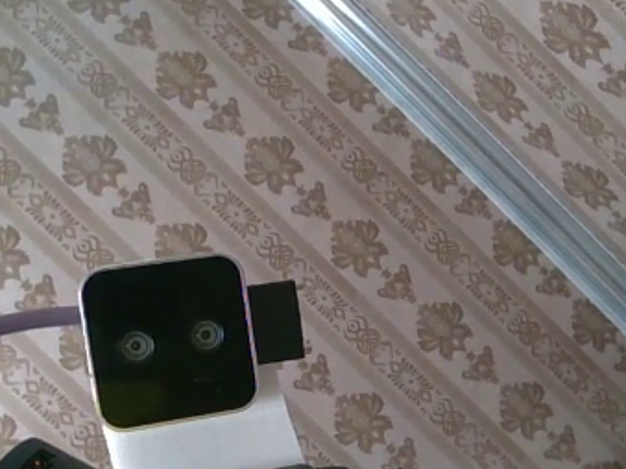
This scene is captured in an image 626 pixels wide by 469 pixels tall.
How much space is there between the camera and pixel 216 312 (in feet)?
0.62

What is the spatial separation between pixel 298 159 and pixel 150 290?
0.66 meters

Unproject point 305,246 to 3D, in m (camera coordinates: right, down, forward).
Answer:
(-0.009, 0.015, 0.817)

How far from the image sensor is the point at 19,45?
795 mm

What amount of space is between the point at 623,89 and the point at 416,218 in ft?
0.87

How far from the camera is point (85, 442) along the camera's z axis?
2.377ft

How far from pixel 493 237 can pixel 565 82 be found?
0.706 ft

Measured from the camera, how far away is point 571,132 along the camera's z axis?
756 mm

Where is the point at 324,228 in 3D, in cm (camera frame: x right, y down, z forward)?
(1.2, -0.6, 82.6)

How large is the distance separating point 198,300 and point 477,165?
71.3cm

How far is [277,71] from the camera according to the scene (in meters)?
0.85

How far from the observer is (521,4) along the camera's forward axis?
68.1cm

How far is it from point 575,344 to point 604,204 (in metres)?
0.17

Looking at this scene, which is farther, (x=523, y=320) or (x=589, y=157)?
(x=523, y=320)

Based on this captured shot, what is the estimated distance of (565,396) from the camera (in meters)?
0.84

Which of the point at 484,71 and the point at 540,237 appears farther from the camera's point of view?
the point at 540,237

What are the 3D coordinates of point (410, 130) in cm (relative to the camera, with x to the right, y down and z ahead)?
(11.5, -12.1, 87.1)

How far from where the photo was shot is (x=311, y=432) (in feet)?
2.54

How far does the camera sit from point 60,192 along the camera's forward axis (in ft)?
2.53

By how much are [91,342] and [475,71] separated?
0.68 metres

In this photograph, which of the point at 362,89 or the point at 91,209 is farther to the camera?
the point at 362,89
